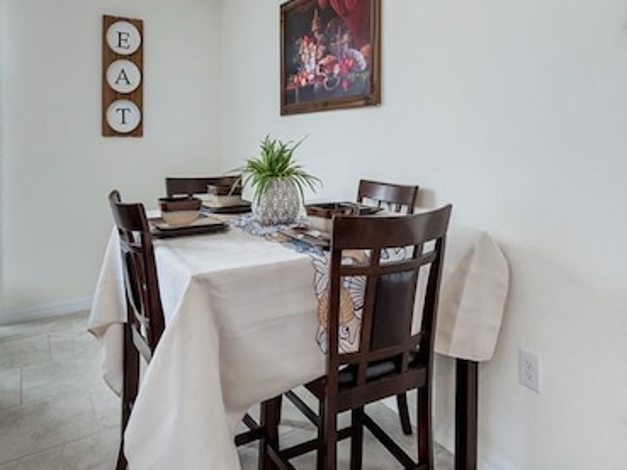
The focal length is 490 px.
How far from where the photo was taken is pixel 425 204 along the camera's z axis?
204 centimetres

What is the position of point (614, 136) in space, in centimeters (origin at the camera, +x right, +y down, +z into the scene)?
(86, -28, 138)

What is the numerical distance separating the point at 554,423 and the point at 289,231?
3.47 ft

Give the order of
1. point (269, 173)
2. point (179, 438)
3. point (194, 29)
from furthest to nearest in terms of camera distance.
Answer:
point (194, 29), point (269, 173), point (179, 438)

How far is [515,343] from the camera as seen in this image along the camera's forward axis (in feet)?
5.57

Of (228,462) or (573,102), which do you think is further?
(573,102)

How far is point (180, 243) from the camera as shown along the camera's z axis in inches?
59.7

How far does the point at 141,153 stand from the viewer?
3.70 metres

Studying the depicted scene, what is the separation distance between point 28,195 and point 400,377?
302cm

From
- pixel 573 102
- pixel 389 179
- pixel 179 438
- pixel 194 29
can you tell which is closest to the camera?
pixel 179 438

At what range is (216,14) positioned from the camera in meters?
3.86

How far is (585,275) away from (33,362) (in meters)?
2.76

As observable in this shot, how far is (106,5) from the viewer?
3.45 m

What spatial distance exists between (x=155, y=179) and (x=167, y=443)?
289cm

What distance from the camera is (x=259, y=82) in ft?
11.1

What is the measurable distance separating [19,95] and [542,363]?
11.3ft

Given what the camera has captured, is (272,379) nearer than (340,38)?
Yes

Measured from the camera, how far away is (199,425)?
3.86 ft

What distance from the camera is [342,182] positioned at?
258 centimetres

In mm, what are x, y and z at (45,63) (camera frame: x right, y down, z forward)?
(-1829, -1173, 3296)

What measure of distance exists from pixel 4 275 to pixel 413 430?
9.36ft

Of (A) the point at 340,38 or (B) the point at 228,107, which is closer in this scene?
(A) the point at 340,38

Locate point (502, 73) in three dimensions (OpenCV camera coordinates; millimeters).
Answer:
(661, -566, 1690)
